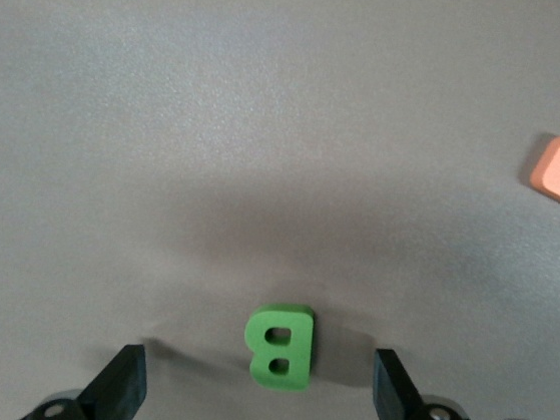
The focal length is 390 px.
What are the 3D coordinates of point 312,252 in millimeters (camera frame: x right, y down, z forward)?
(12, 16, 145)

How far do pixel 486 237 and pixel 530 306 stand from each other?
32 mm

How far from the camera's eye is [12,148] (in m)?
0.15

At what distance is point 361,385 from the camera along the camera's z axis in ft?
0.49

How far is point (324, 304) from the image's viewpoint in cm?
14.7

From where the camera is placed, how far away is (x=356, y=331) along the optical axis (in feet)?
0.48

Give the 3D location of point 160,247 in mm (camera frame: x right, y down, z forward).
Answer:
(-45, 14, 147)

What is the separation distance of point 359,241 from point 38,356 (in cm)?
13.5

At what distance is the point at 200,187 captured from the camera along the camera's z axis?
0.14 metres

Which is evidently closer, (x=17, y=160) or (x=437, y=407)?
(x=437, y=407)

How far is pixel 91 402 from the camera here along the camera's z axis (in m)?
0.11

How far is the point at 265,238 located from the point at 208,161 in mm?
35

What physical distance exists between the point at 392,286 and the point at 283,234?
0.05 metres

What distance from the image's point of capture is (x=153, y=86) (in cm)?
14.2

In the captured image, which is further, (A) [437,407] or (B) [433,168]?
(B) [433,168]

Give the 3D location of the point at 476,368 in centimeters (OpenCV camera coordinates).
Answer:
(7.6, 6.1, 14.6)

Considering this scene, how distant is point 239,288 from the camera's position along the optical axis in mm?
148

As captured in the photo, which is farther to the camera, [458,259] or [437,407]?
[458,259]

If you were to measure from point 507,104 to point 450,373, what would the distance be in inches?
4.02

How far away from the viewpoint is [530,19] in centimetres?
13.4

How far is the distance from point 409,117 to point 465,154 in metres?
0.02
